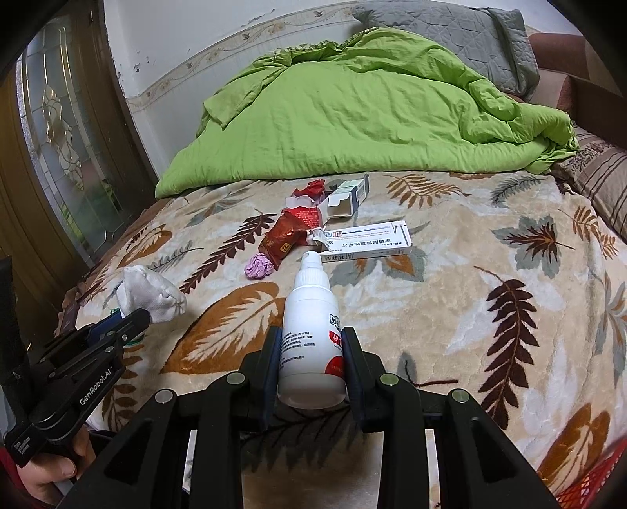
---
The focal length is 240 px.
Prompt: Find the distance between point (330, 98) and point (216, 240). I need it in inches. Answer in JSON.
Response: {"value_in": 18.5}

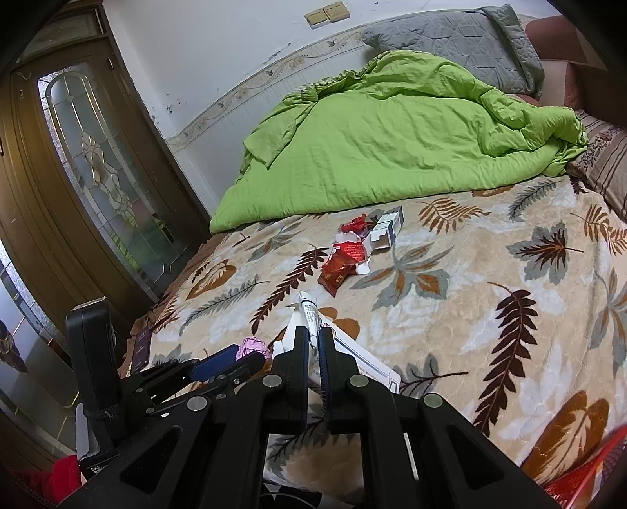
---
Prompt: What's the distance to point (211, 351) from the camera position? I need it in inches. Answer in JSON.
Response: {"value_in": 14.8}

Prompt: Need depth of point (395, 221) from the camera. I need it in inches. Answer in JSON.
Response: {"value_in": 16.4}

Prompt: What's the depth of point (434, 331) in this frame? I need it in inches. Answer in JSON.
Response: {"value_in": 9.8}

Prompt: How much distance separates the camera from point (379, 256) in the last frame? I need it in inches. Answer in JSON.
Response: {"value_in": 16.1}

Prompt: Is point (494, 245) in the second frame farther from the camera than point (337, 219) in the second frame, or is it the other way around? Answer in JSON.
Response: {"value": "point (337, 219) in the second frame"}

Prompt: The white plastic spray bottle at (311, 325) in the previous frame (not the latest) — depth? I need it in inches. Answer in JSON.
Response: {"value_in": 4.3}

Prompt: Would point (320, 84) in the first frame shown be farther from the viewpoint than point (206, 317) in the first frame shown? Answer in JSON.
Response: {"value": true}

